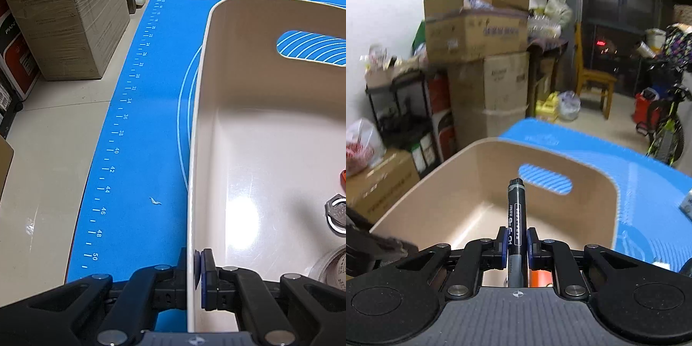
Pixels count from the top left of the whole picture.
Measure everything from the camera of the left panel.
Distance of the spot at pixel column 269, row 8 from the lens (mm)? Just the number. 187
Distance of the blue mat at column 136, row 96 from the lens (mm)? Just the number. 295
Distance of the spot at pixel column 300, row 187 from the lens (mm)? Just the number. 230
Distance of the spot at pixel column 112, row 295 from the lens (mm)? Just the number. 88
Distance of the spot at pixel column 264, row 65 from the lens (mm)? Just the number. 233
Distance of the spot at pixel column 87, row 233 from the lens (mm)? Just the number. 230
